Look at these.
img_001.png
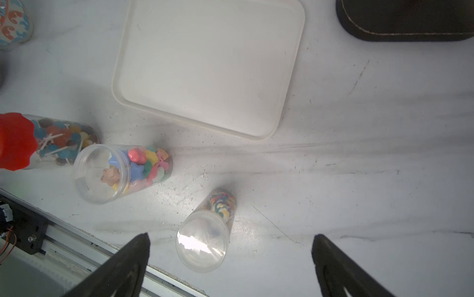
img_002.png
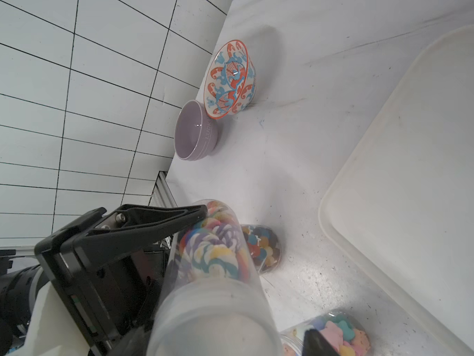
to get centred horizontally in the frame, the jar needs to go left.
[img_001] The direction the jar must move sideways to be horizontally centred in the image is right.
